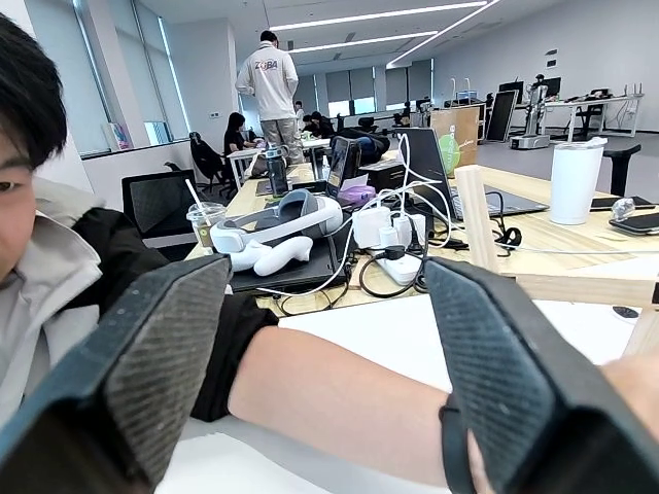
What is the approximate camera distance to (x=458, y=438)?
197 mm

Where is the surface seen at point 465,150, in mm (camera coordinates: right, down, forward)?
(565, -427, 1274)

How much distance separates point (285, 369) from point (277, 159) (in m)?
1.153

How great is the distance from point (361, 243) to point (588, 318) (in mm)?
381

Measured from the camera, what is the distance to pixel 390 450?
0.713 ft

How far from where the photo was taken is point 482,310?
0.066 m

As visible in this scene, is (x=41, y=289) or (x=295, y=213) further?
(x=295, y=213)

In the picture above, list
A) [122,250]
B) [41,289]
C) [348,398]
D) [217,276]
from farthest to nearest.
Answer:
[122,250] → [41,289] → [348,398] → [217,276]

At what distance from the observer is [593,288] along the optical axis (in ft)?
0.821

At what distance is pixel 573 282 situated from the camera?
0.833 feet

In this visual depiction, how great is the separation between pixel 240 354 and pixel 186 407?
0.762 feet

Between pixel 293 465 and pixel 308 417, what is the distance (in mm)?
66

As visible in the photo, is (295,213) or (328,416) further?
(295,213)

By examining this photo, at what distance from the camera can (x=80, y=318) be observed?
1.031ft

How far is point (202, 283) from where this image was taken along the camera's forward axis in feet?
0.261

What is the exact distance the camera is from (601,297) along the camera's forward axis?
250 millimetres

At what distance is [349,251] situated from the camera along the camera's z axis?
0.660 metres

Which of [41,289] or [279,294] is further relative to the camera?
[279,294]

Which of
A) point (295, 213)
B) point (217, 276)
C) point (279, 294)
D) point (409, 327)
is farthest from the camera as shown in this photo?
point (295, 213)

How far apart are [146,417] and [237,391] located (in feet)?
0.822

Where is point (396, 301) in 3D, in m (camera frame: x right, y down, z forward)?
(0.112, 0.073, 0.499)

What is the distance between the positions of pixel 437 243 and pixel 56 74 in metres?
0.657

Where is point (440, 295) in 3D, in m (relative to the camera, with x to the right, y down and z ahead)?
(0.031, 0.011, 0.086)
